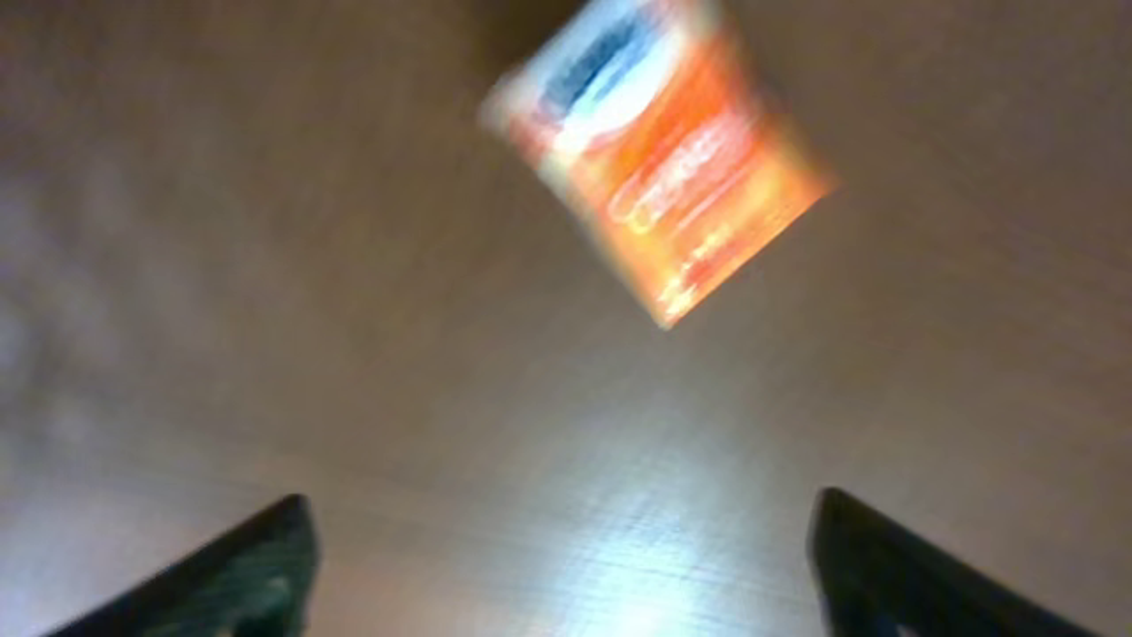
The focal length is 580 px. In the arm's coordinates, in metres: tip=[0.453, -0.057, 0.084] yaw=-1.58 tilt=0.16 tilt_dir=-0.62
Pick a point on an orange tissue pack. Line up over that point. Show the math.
Orange tissue pack: pixel (642, 130)
Going straight down, the gripper lands at: (537, 334)
Offset right in the image ≈ 0.023 m
Offset up in the image ≈ 0.062 m
Image right, in the arm's axes = (cos(yaw), sin(yaw)) = (cos(-1.58), sin(-1.58)) = (-0.009, -1.000)
Image up, in the arm's axes = (-sin(yaw), cos(yaw)) = (1.000, -0.009)
Move = offset right × image right + offset up × image up = 0.023 × (-0.009, -1.000) + 0.062 × (1.000, -0.009) = (0.062, -0.024) m
New position = tip + move = (0.453, -0.057) + (0.062, -0.024) = (0.515, -0.081) m
Length of the move = √(0.062² + (-0.024)²) = 0.066 m
Lined up before the move (within 0.02 m)? 0.066 ≥ 0.02, so no
